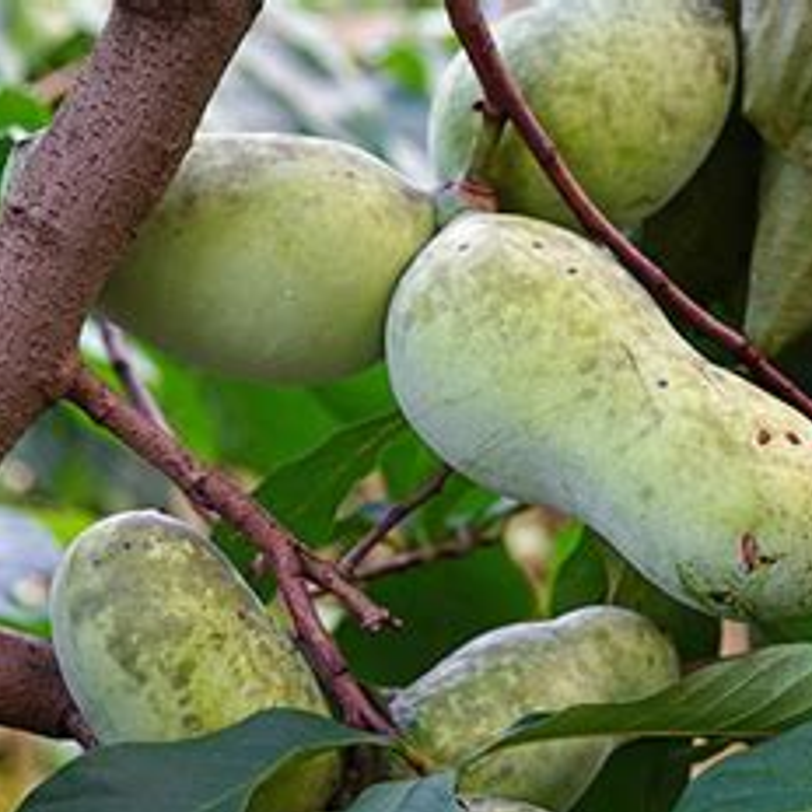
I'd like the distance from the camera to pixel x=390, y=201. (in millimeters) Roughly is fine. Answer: Approximately 871 millimeters.
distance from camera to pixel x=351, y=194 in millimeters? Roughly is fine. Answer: Approximately 864 millimeters.
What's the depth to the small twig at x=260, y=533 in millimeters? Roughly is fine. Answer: Approximately 818 millimeters.
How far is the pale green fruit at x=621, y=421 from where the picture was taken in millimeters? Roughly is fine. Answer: Approximately 811 millimeters.
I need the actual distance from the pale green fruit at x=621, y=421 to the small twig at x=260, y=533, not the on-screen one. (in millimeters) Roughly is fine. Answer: Approximately 85 millimeters.
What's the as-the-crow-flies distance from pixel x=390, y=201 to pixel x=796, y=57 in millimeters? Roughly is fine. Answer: Approximately 114 millimeters.
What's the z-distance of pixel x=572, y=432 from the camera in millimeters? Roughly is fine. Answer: Approximately 816 millimeters.
